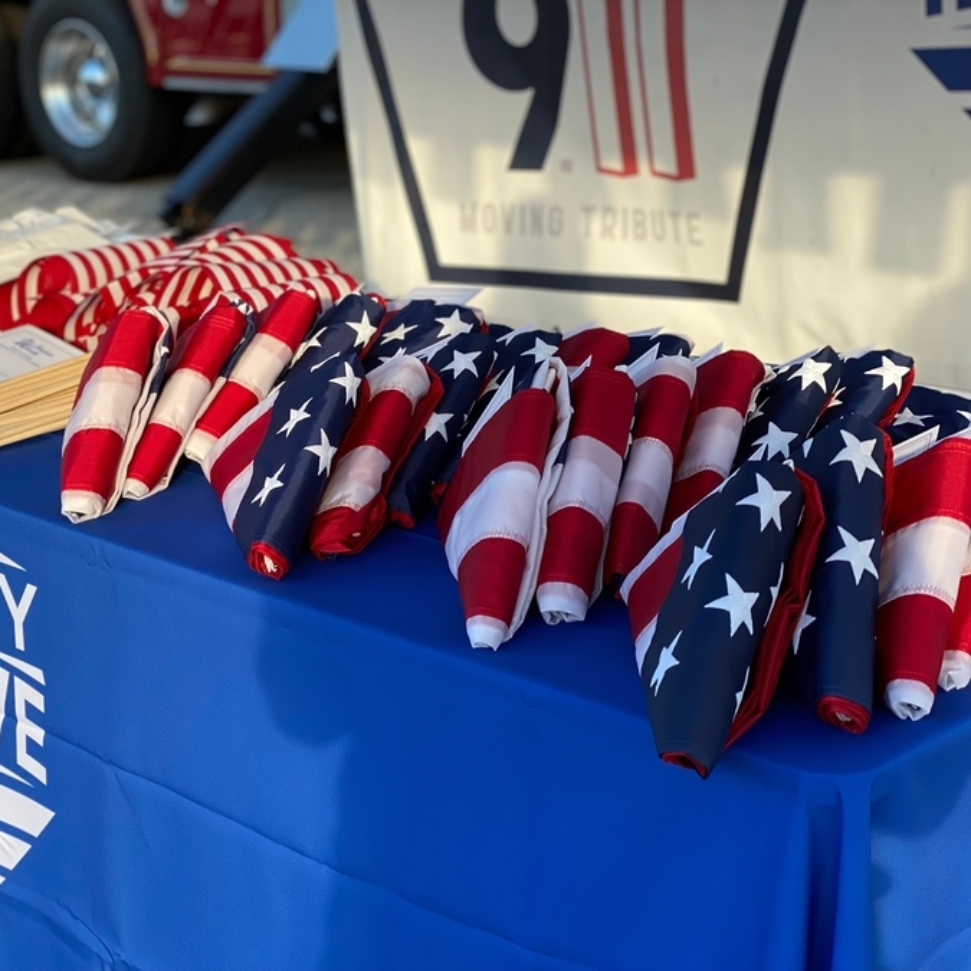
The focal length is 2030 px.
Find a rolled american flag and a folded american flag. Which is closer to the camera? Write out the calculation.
Rolled american flag: at (112, 410), depth ≈ 202.5 cm
Folded american flag: at (843, 573), depth ≈ 163.7 cm
Comparison: 163.7 < 202.5
Answer: folded american flag
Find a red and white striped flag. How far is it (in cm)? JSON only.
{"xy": [505, 499], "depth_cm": 178.7}
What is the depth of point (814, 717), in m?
1.64
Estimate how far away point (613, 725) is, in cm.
164.4
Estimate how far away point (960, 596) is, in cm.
168.7
